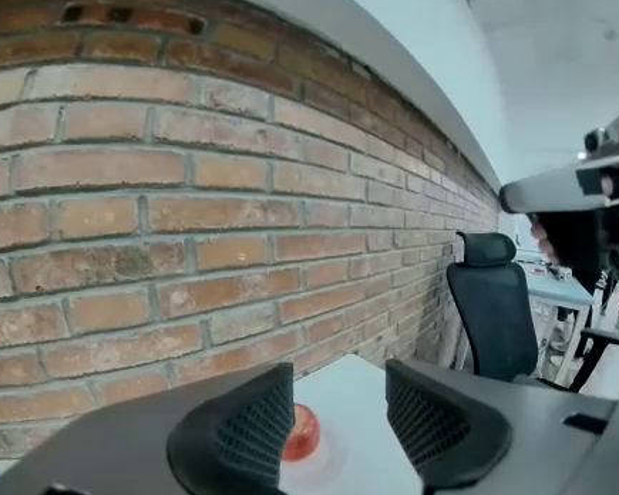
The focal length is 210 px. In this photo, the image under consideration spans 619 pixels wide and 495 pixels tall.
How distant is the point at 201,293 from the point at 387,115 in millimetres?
594

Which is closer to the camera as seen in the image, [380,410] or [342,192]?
[380,410]

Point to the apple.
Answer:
(300, 431)

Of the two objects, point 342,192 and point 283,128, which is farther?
point 342,192

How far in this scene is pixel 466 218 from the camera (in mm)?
1046

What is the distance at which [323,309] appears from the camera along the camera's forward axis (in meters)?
0.428

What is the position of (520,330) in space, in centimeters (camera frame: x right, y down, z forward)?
(88.8, 34.6, 60.9)

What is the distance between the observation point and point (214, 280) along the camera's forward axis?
30.2cm

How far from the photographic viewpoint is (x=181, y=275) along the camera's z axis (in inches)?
10.79

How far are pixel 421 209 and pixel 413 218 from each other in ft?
0.241

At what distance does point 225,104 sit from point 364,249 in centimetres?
39.5

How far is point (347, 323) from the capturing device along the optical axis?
0.477 meters

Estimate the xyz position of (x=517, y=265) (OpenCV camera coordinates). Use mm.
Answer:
(998, 68, 751)

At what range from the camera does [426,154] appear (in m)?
0.662

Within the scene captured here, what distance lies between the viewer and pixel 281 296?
369 mm

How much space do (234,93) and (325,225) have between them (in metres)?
0.273

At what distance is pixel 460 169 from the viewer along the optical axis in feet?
3.059

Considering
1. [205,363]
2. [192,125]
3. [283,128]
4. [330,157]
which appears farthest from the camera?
[330,157]
